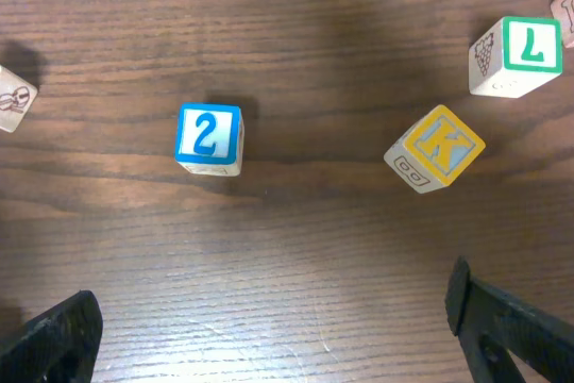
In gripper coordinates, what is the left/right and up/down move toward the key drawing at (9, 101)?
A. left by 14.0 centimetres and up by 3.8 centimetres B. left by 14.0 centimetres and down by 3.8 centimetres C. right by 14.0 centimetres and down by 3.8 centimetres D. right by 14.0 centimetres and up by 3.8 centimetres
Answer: A
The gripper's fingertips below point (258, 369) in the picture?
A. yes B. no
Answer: B
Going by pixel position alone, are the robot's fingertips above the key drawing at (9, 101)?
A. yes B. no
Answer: B
